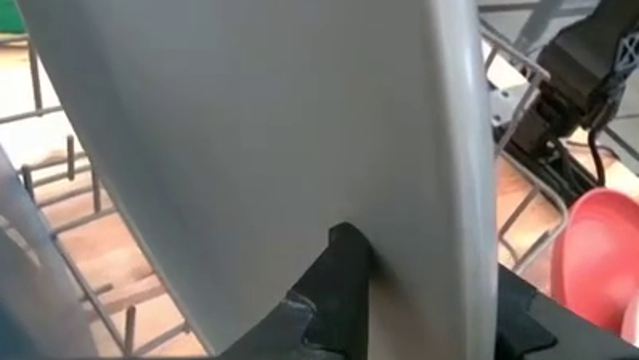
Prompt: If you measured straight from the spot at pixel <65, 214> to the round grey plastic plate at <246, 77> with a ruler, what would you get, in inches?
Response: 12.1 inches

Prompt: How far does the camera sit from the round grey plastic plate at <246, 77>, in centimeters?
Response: 12.2 centimeters

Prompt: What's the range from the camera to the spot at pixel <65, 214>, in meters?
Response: 0.379 meters

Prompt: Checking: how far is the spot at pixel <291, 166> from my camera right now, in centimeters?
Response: 12.0 centimeters

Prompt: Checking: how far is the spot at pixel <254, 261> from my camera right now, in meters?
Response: 0.155 meters

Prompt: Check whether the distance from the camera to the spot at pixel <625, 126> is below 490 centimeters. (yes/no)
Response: yes

